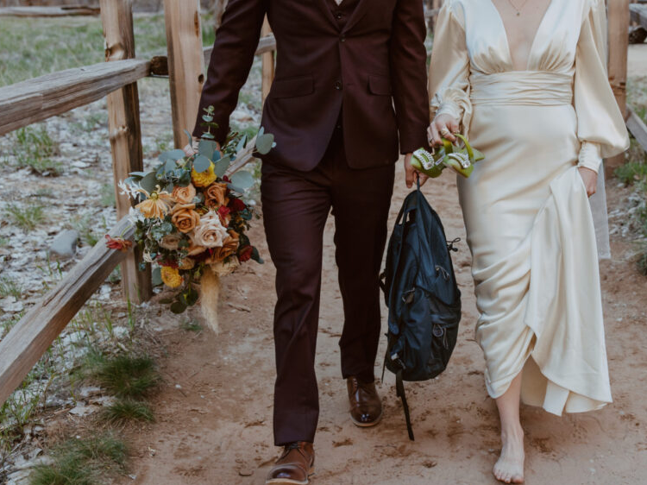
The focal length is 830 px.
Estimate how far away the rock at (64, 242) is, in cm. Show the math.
Edge pixels: (64, 229), (64, 259)
Real span ≈ 18.3 cm
Span in pixels = 259 - 229 = 30 px
Distance = focal length · real span / span in pixels = 830 · 18.3 / 30 = 506.3 cm
